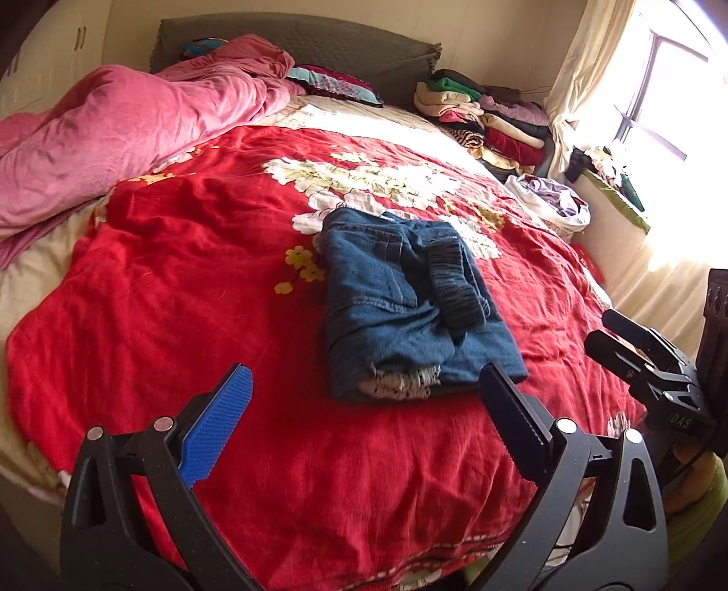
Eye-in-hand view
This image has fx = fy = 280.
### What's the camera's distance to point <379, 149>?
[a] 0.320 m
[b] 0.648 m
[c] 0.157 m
[b]

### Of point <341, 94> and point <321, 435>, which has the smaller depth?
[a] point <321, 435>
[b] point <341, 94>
[a]

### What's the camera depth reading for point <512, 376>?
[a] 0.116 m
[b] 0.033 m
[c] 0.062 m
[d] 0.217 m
[d]

